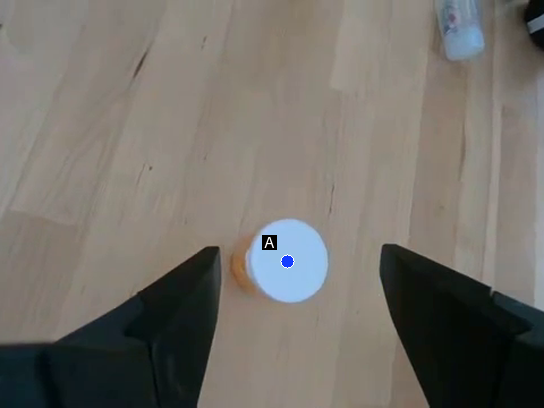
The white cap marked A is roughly 4.6 centimetres across.
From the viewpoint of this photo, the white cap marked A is 20.0 centimetres away.
